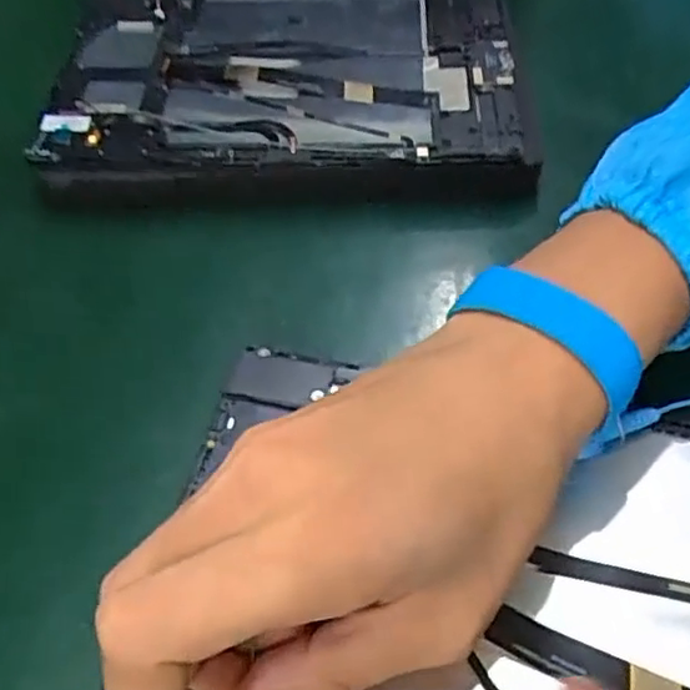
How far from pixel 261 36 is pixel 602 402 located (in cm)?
29.3

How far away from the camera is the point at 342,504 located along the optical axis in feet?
0.606

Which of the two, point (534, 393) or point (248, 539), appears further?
point (534, 393)

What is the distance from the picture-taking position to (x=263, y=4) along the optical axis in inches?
16.96

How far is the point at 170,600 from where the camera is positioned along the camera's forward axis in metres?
0.172

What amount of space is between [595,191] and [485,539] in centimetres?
14.3

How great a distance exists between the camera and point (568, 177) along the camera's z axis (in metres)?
0.373

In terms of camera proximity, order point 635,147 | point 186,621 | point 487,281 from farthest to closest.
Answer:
1. point 635,147
2. point 487,281
3. point 186,621

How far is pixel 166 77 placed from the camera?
0.398m

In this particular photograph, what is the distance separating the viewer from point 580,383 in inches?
8.83

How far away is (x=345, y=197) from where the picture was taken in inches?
14.47

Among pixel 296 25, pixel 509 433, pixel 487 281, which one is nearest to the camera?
pixel 509 433

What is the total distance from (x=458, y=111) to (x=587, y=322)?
0.186 metres

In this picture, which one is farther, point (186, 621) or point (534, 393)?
point (534, 393)

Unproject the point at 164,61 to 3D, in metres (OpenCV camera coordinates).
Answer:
(-0.096, -0.150, 0.403)

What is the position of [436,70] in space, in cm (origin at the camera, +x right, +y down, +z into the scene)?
(4.8, -14.6, 39.9)

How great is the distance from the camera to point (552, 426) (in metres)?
0.217

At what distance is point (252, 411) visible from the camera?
0.948 feet

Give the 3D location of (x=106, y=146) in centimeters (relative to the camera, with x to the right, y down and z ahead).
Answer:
(-11.6, -9.6, 37.1)

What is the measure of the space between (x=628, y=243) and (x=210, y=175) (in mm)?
198

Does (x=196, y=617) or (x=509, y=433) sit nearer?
(x=196, y=617)

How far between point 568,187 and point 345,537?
253 millimetres
